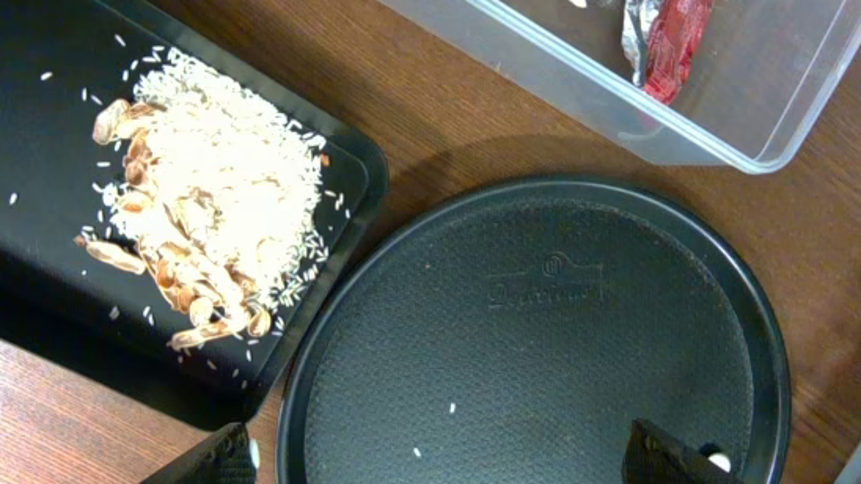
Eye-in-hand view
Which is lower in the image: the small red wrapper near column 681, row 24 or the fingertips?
the fingertips
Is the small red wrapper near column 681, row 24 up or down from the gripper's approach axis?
up
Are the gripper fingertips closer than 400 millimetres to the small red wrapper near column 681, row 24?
yes
